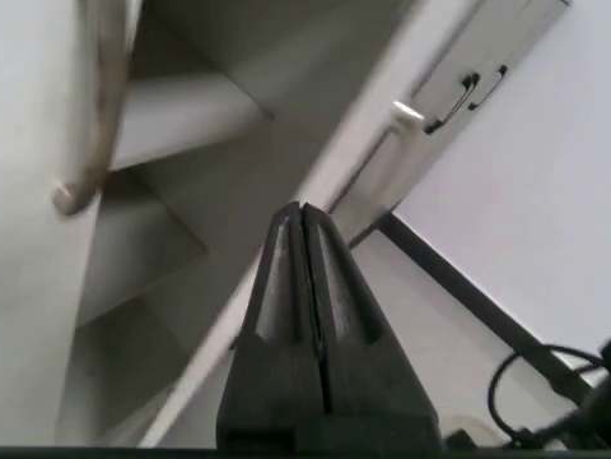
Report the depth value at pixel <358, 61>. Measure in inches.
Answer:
13.4 inches
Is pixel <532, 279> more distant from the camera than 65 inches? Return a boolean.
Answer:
false
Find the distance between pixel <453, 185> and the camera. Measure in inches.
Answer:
44.0 inches
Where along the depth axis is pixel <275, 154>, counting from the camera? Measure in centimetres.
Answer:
41.3 centimetres
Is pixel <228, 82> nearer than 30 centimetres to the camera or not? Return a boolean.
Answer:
false
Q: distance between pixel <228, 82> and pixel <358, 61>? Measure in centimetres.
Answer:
13.3 centimetres
